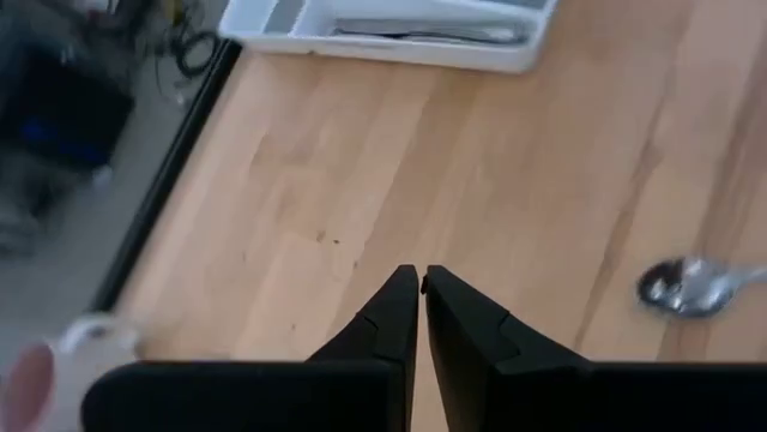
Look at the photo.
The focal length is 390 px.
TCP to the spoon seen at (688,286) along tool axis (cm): 12
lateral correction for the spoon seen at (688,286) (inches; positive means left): -7
